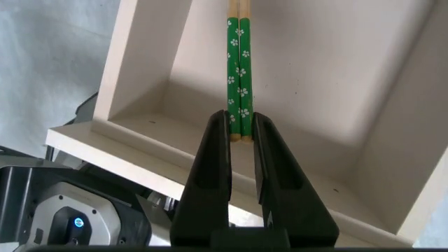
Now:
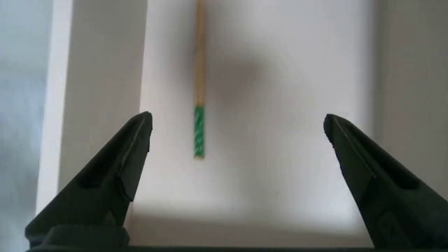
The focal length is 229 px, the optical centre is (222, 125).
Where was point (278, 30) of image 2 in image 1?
out of view
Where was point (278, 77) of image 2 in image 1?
out of view
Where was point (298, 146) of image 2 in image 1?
[330, 59]
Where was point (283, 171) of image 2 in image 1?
[309, 77]
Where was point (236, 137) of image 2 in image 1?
[279, 36]
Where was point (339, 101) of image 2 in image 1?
[385, 27]
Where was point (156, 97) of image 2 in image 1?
out of view
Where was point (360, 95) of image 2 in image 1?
[406, 26]
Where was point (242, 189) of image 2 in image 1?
[268, 83]
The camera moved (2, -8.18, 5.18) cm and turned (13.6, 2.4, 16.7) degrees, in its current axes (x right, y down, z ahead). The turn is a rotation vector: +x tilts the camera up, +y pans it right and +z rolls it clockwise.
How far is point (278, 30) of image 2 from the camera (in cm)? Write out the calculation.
Same point in image 1: out of view, so can't triangulate
Depth ≈ 30.6 cm
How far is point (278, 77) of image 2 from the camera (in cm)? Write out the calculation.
Same point in image 1: out of view, so can't triangulate
Depth ≈ 30.4 cm
